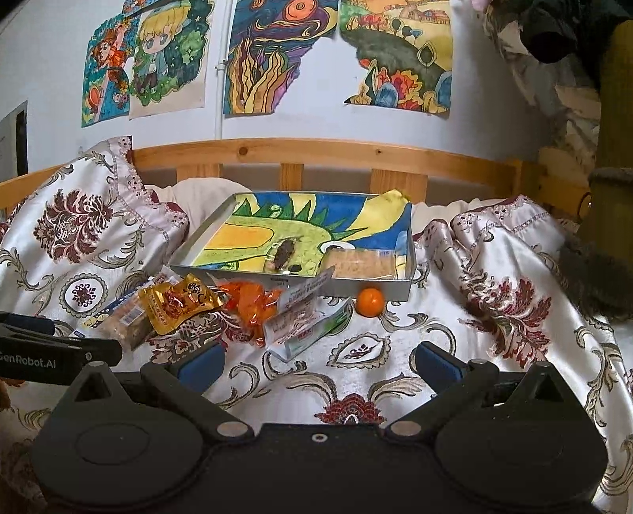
Q: Tell me the distance between the spot at 110,104 and the spot at 226,112.
A) 0.25 m
B) 0.42 m
A: B)
Q: Length of the straight line joining the spot at 222,257 and the spot at 446,347?
A) 0.19 m
B) 0.37 m
C) 0.10 m
D) 0.70 m
A: B)
Q: How far does the spot at 416,287 sit from the spot at 349,265?
A) 0.10 m
B) 0.17 m
A: A)
Q: From the camera, how far is the spot at 416,287?
A) 0.39 m
B) 2.74 m
C) 1.43 m
D) 0.75 m
A: A)
Q: what is distance of the spot at 275,267 to the camera
A) 0.43 m
B) 0.71 m
A: A)
Q: By how much does the camera's distance to the spot at 226,112 exceed its distance to the spot at 222,257?
A) 0.26 m
B) 0.04 m
C) 0.07 m
D) 0.14 m
A: D)
Q: What's the distance to the spot at 349,265 from the camera position?
A) 0.40 m
B) 0.68 m
A: A)
Q: Quick one: how much further out is the spot at 110,104 than the spot at 446,347?
A) 0.24 m
B) 0.35 m
A: B)
